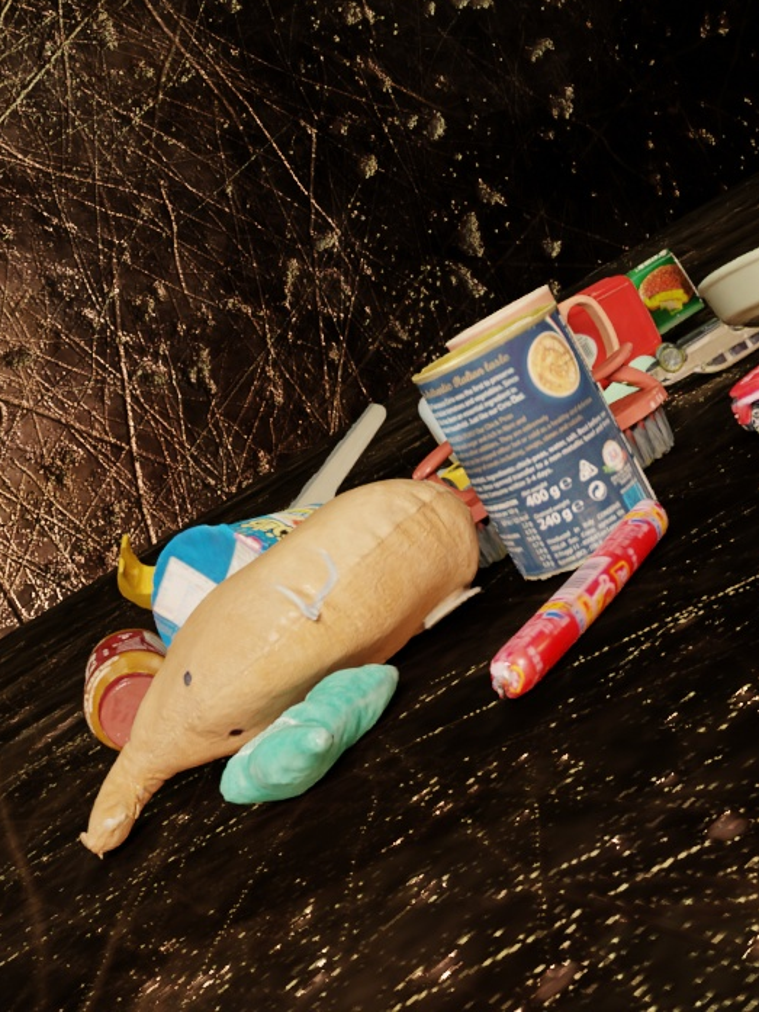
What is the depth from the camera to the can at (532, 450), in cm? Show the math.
Edge pixels: (464, 331), (594, 551)
Physical size parallel to the image plane ≈ 11.9 cm
Size in pixels = √((594 − 464)² + (551 − 331)²) = 256 px
Focal length ≈ 1330 px
Distance from the camera = focal length × physical size ÷ size in pixels = 1330 × 11.9 ÷ 256 = 61.8 cm
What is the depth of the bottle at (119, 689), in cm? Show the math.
Edge pixels: (147, 630), (99, 742)
Physical size parallel to the image plane ≈ 7.2 cm
Size in pixels = √((147 − 99)² + (742 − 630)²) = 122 px
Distance from the camera = focal length × physical size ÷ size in pixels = 1330 × 7.2 ÷ 122 = 78.5 cm
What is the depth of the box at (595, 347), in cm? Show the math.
Edge pixels: (467, 329), (670, 451)
Physical size parallel to the image plane ≈ 18.5 cm
Size in pixels = √((670 − 467)² + (451 − 329)²) = 237 px
Distance from the camera = focal length × physical size ÷ size in pixels = 1330 × 18.5 ÷ 237 = 103.8 cm
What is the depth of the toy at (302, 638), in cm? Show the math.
Edge pixels: (80, 837), (477, 534)
Physical size parallel to the image plane ≈ 22.8 cm
Size in pixels = √((477 − 80)² + (837 − 534)²) = 499 px
Distance from the camera = focal length × physical size ÷ size in pixels = 1330 × 22.8 ÷ 499 = 60.8 cm
